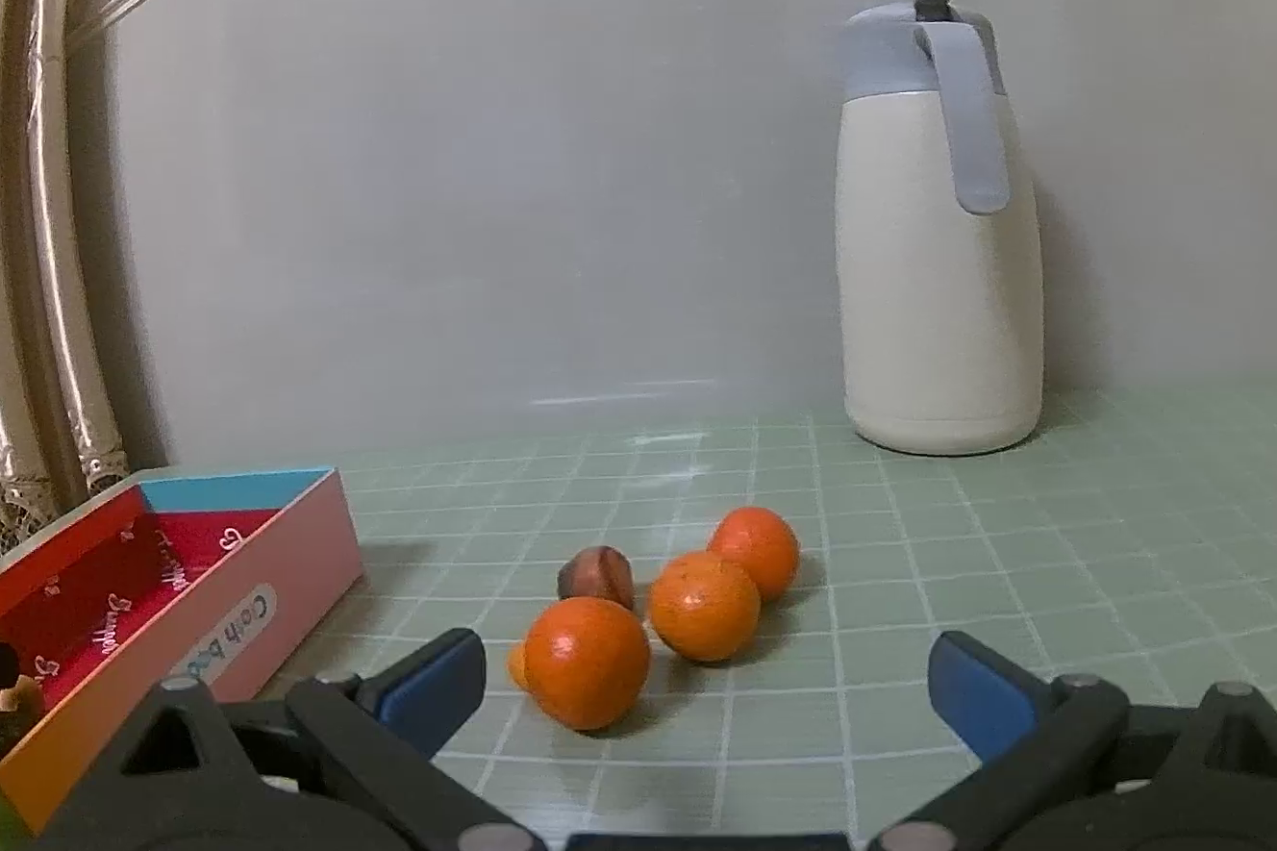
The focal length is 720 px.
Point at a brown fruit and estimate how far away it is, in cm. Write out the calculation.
Pixel: (595, 573)
Endpoints: (561, 567), (634, 583)
Size in the image = √((634 − 561)² + (583 − 567)²) = 75 px
Actual size ≈ 2.9 cm
Distance = focal length × actual size / size in the image = 720 × 2.9 / 75 = 27.8 cm
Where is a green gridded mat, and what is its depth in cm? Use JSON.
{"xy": [1161, 586], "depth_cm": 24.9}
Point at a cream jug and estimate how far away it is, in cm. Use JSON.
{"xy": [939, 239], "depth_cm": 35.7}
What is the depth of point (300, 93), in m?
0.494
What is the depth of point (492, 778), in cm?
20.1
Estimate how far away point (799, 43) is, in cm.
44.4
